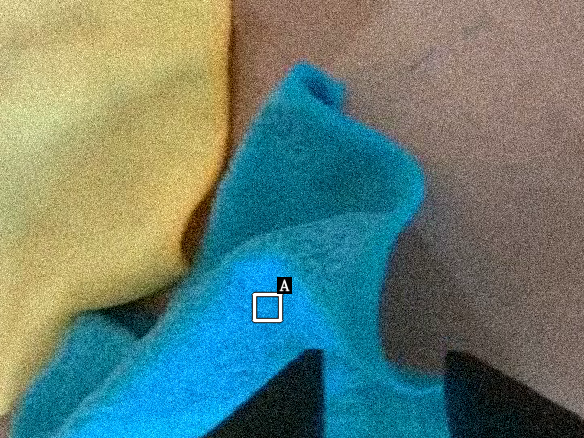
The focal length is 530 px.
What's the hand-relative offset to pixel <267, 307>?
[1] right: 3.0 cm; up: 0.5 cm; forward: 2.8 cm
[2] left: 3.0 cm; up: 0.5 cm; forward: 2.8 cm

2

